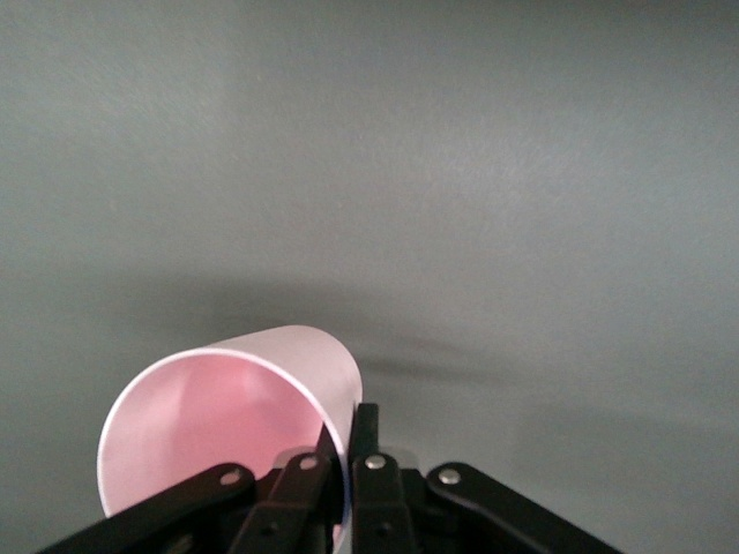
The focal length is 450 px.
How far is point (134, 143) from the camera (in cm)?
26.1
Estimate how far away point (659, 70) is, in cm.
24.8
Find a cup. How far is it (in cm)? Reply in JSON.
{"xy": [247, 398], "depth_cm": 21.2}
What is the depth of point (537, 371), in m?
0.27
